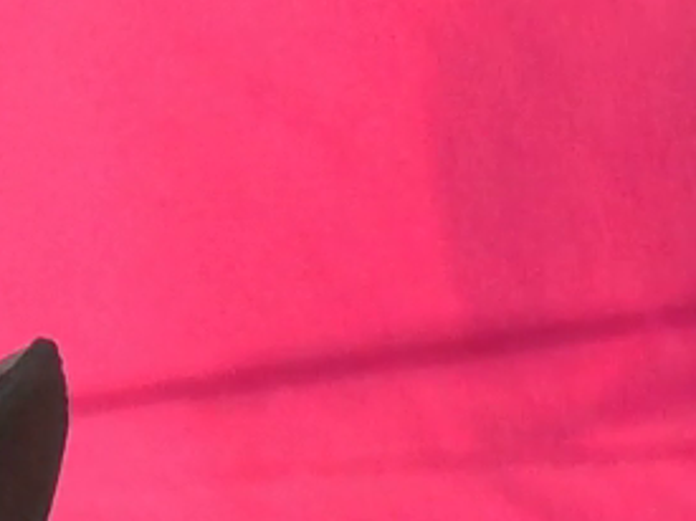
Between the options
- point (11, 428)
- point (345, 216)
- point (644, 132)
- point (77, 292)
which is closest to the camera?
point (11, 428)

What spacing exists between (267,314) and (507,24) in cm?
9.5

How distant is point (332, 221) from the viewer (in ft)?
0.891

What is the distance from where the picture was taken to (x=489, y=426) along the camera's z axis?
261 millimetres

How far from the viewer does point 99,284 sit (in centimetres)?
30.1

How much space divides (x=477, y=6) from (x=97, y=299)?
0.130 m

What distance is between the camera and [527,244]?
0.253m

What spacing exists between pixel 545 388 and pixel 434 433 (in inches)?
1.20

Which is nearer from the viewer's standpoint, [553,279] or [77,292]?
[553,279]

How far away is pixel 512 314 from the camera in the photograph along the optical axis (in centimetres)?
25.6

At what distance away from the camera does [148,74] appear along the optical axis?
288 mm

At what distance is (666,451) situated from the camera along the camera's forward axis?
0.803ft

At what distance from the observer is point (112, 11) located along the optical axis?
0.952ft

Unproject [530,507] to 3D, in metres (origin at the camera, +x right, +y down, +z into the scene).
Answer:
(0.044, 0.058, 0.259)

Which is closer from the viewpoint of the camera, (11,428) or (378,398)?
(11,428)

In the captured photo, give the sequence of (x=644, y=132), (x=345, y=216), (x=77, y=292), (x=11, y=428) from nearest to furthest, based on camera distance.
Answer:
1. (x=11, y=428)
2. (x=644, y=132)
3. (x=345, y=216)
4. (x=77, y=292)

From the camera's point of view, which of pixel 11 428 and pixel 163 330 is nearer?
pixel 11 428

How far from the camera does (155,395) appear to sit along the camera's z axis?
297 millimetres

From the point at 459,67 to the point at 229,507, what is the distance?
0.425ft

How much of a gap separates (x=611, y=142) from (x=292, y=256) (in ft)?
0.277

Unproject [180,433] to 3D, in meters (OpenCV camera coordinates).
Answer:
(-0.044, 0.046, 0.296)

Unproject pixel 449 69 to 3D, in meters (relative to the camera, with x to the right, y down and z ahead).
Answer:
(0.024, -0.045, 0.256)

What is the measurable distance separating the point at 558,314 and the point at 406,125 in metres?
0.058
